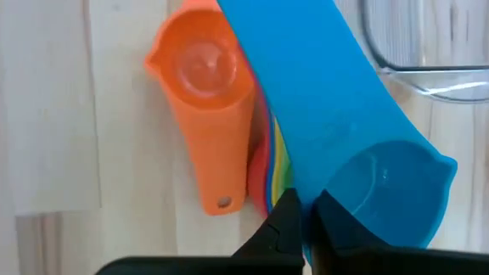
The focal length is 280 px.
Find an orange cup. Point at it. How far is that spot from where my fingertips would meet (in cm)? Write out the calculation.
Where the fingertips would meet: at (296, 200), depth ~ 10.9 cm
Orange cup: at (196, 64), depth ~ 17.1 cm
Ahead = object depth - fingertip depth = 17.1 - 10.9 = 6.2 cm
Right of the fingertips ~ -5.6 cm
Down from the fingertips ~ -7.4 cm
Distance = sqrt(ahead**2 + right**2 + down**2) = sqrt(6.2**2 + (-5.6)**2 + (-7.4)**2) = 11.2 cm
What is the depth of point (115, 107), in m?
0.168
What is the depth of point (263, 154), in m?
0.184
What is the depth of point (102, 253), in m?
0.170
